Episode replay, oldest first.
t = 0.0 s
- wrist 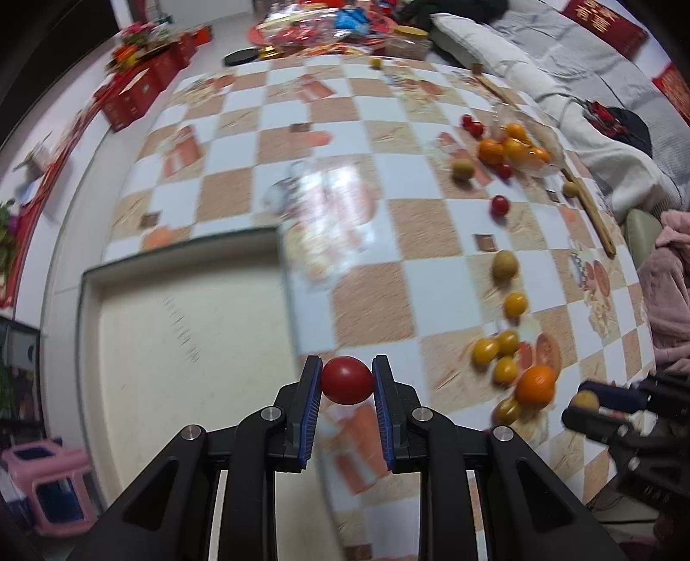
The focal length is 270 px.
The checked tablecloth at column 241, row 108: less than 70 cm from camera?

Yes.

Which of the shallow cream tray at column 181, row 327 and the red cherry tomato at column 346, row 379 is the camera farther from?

The shallow cream tray.

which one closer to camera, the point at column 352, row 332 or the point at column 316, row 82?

The point at column 352, row 332.

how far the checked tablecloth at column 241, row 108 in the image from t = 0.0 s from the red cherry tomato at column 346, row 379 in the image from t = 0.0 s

About 38.3 cm.

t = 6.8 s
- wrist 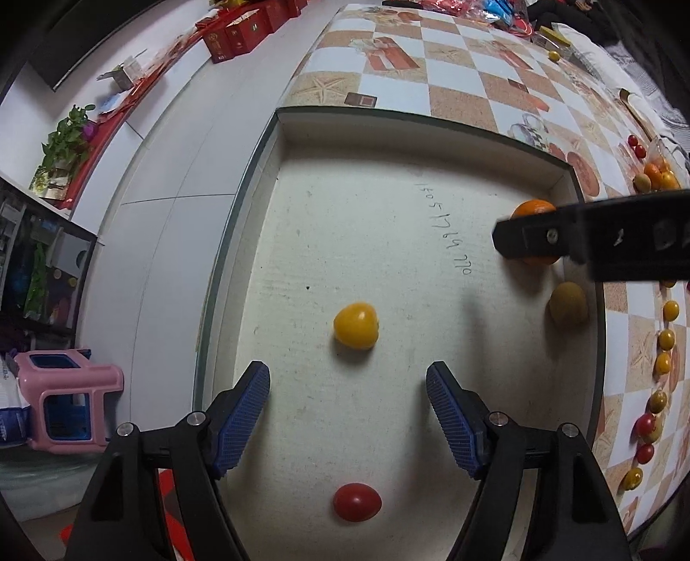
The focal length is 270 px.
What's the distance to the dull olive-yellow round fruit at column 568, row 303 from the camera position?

About 11.4 cm.

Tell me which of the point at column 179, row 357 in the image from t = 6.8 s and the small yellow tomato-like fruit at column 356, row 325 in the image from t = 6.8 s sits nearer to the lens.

The small yellow tomato-like fruit at column 356, row 325 in the image from t = 6.8 s.

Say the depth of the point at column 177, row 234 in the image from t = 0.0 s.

About 22.2 cm.

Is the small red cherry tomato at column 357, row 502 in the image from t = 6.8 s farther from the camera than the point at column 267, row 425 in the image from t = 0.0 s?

Yes.

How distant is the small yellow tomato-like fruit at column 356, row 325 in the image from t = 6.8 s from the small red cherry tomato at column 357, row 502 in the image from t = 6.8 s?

About 8.7 cm.

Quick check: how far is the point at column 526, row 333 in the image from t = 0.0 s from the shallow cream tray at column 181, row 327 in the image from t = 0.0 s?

About 31.1 cm.

